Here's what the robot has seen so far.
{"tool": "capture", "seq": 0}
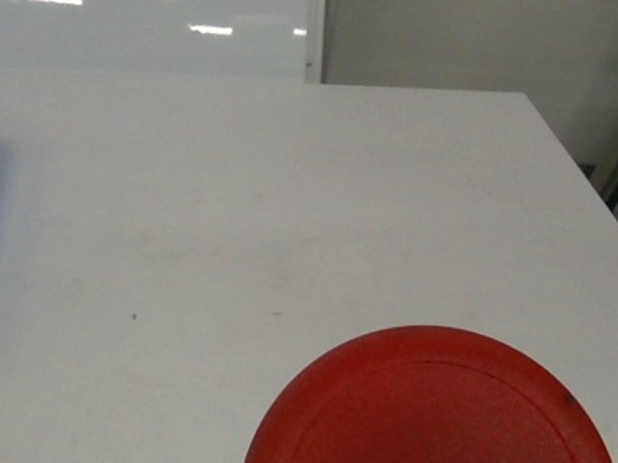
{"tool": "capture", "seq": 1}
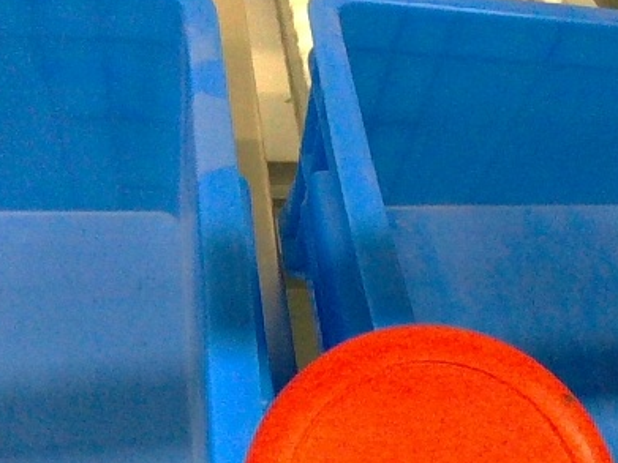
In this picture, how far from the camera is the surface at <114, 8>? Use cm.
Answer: 30.6 cm
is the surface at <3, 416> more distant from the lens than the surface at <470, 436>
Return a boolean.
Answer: True
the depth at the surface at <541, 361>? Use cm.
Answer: 40.2 cm
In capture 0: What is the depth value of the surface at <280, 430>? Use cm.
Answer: 6.4 cm
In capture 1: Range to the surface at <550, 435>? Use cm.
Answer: 6.0 cm
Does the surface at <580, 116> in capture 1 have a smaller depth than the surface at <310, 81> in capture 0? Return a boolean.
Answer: True
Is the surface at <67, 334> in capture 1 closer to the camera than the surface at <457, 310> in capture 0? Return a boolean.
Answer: True
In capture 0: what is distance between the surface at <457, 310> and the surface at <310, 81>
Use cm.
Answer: 36.0 cm
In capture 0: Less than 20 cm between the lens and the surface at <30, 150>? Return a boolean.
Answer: False
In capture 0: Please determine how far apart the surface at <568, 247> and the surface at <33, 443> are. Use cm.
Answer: 46.4 cm
